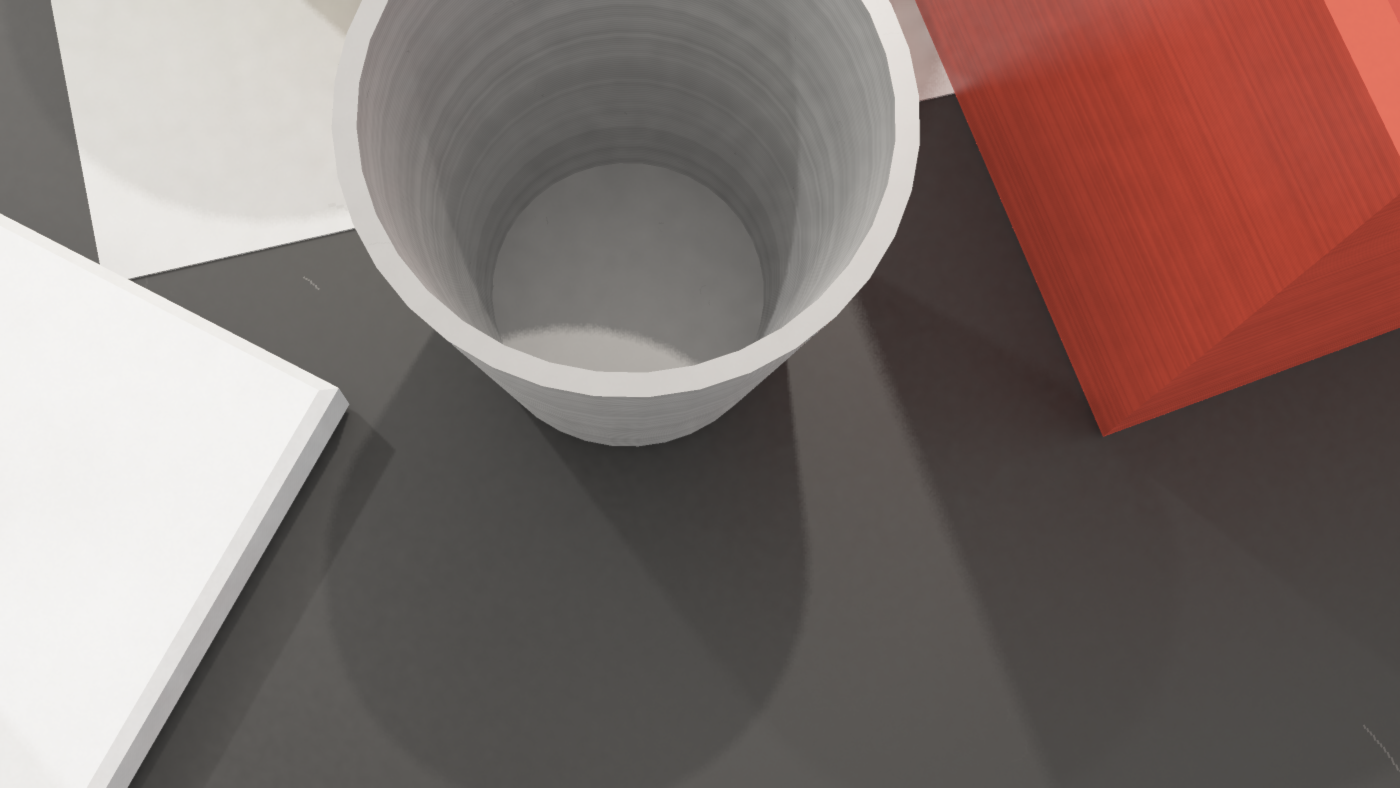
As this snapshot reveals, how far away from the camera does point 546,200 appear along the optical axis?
296 mm

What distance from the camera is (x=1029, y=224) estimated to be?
294 mm

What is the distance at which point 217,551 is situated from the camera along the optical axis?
270 mm

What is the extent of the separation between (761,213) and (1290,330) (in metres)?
0.084

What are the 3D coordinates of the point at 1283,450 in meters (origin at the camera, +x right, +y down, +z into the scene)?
(0.097, 0.009, 0.296)

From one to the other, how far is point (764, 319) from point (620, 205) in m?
0.031

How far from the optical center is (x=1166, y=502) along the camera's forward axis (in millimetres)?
293

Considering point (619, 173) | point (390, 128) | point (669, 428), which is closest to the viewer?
point (390, 128)

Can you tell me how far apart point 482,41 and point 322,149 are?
0.204 feet

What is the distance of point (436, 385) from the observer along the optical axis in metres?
0.293

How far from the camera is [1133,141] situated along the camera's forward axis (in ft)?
0.791

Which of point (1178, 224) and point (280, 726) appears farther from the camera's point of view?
point (280, 726)

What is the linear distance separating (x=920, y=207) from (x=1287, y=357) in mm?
65

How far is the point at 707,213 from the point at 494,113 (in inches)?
1.81

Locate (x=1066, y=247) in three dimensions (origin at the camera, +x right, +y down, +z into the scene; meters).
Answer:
(0.058, -0.023, 0.280)

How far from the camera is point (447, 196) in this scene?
0.857ft

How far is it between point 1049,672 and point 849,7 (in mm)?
116

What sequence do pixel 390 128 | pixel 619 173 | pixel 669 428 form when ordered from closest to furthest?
pixel 390 128 → pixel 669 428 → pixel 619 173

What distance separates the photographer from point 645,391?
21.1 centimetres

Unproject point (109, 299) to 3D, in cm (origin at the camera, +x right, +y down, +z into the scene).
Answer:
(-9.2, -1.5, 27.9)

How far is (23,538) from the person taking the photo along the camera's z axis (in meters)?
0.269

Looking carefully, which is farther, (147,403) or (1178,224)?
(147,403)
